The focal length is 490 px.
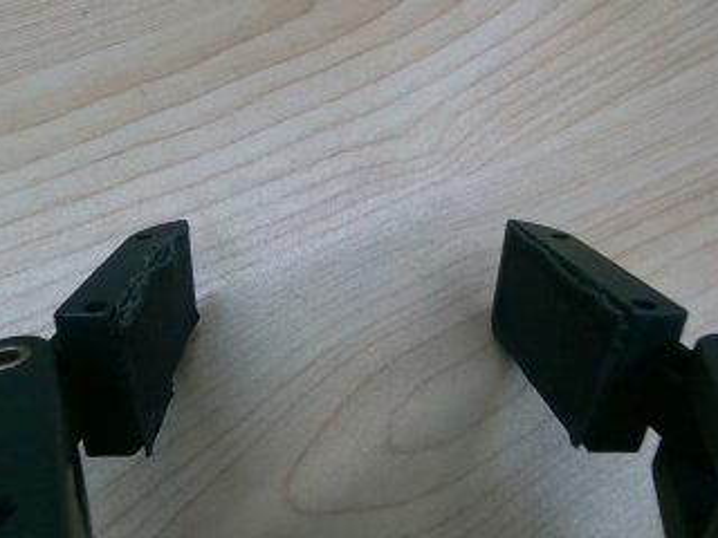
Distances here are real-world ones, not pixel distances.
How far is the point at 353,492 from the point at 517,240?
0.06 m

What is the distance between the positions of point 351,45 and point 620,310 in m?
0.11

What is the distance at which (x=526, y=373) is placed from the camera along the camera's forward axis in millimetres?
92

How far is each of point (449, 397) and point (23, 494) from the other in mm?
76

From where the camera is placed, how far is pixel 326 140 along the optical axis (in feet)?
0.41

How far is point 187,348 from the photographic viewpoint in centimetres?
9.9

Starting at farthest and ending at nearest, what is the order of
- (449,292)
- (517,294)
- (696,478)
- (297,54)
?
1. (297,54)
2. (449,292)
3. (517,294)
4. (696,478)

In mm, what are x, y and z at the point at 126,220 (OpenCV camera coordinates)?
(-55, -11, 110)

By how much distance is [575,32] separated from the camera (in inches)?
5.98

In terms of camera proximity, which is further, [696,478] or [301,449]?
[301,449]

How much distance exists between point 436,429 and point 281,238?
0.05 meters

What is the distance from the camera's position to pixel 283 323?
0.10 metres

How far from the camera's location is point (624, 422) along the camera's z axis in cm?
7.4

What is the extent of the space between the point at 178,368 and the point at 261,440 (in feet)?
0.07

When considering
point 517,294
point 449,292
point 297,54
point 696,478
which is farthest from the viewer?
point 297,54

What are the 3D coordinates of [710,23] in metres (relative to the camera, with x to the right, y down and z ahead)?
(0.107, -0.075, 0.159)

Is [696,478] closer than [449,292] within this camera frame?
Yes

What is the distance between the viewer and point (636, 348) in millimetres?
68

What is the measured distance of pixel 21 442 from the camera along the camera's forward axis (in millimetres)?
49

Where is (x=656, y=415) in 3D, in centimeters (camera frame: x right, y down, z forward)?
(4.1, 2.0, 7.1)

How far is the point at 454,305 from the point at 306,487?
0.05 m

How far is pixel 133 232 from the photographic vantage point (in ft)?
0.36

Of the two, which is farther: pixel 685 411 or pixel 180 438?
pixel 180 438
